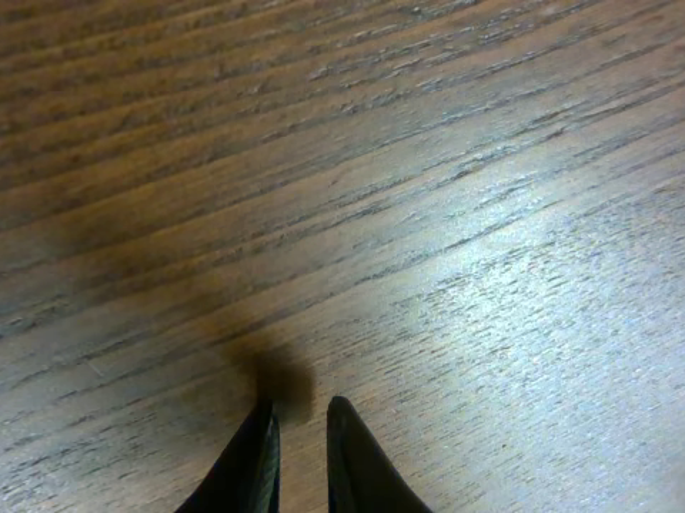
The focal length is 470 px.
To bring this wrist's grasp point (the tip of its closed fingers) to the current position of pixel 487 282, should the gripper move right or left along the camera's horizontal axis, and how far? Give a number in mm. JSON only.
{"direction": "right", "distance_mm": 40}

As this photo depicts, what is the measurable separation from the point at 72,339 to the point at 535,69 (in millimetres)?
95

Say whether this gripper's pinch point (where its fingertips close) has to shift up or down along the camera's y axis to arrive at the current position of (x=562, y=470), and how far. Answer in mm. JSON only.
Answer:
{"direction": "down", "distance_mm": 36}

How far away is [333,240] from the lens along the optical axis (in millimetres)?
86

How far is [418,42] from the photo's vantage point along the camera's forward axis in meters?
0.077

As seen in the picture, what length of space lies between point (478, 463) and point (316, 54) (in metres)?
0.118

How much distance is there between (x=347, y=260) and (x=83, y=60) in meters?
0.054

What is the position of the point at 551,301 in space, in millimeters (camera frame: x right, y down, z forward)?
(51, 11, 117)

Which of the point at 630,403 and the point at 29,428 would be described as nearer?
the point at 29,428

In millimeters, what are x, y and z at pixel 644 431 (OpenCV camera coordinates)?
(102, 59, 163)

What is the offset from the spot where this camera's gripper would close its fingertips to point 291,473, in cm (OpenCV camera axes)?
(-0.3, 1.7, 1.3)

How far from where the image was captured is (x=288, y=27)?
6.8 centimetres

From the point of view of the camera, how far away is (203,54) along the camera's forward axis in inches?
2.56

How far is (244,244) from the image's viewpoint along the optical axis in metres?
0.079

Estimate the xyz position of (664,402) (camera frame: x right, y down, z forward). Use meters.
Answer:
(0.106, 0.048, 0.160)

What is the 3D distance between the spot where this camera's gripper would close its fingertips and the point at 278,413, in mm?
6

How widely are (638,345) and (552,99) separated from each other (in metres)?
0.087

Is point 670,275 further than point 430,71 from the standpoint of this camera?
Yes

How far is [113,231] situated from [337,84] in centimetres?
4.2

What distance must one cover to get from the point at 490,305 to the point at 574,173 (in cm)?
3.4

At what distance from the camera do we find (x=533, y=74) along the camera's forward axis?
0.289 ft

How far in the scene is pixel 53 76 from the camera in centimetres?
5.9

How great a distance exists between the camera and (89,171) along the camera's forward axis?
6.5 cm

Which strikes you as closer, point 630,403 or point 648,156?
point 648,156

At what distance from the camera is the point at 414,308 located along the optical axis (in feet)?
0.330

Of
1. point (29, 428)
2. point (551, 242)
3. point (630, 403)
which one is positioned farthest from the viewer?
point (630, 403)

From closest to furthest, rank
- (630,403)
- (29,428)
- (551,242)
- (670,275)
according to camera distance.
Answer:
1. (29,428)
2. (551,242)
3. (670,275)
4. (630,403)
